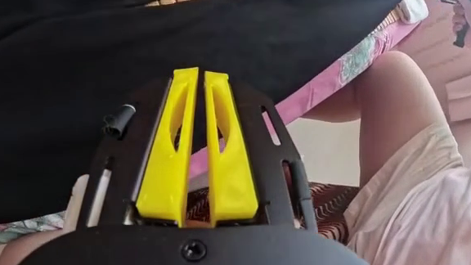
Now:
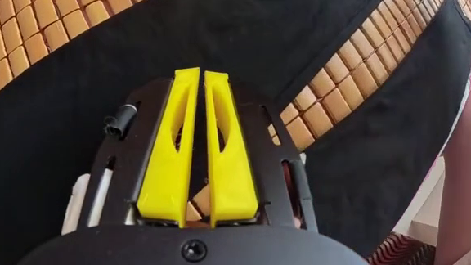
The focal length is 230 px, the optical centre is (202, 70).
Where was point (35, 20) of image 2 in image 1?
out of view
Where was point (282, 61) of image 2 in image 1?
out of view
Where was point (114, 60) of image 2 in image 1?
out of view
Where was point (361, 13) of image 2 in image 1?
out of view
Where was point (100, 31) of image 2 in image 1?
out of view
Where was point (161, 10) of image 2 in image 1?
out of view
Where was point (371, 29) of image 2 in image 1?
out of view
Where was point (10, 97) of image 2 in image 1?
out of view
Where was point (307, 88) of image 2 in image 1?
out of view
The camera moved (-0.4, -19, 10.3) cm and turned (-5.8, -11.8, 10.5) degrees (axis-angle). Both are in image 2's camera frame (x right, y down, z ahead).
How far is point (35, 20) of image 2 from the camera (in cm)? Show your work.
Same point in image 1: out of view, so can't triangulate
Estimated depth ≈ 17.3 cm
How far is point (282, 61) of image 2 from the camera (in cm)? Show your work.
Same point in image 1: out of view, so can't triangulate
Estimated depth ≈ 17.5 cm
